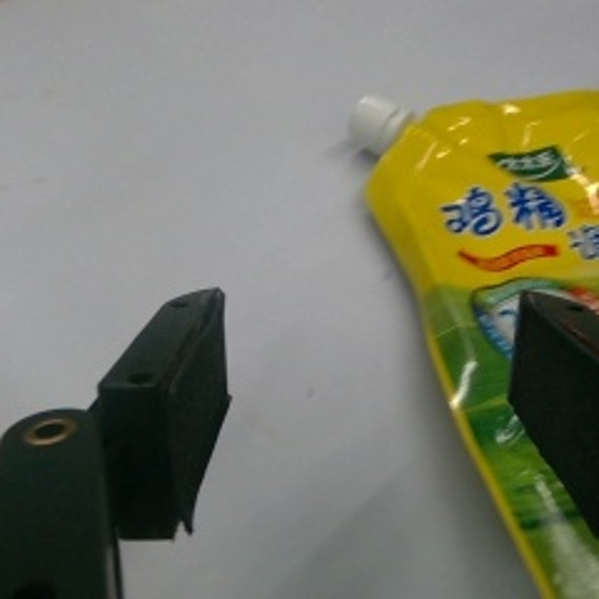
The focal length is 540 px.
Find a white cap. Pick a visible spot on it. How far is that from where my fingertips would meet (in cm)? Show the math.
Where the fingertips would meet: at (363, 335), depth ≈ 11.4 cm
White cap: at (380, 118), depth ≈ 21.6 cm
Ahead = object depth − fingertip depth = 21.6 − 11.4 = 10.2 cm
Right of the fingertips ≈ 1.6 cm
Down from the fingertips ≈ -8.0 cm
Total distance = √(ahead² + right² + down²) = √(10.2² + 1.6² + (-8.0)²) = 13.1 cm
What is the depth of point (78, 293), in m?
0.190
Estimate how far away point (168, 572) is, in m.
0.134
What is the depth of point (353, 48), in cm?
29.1
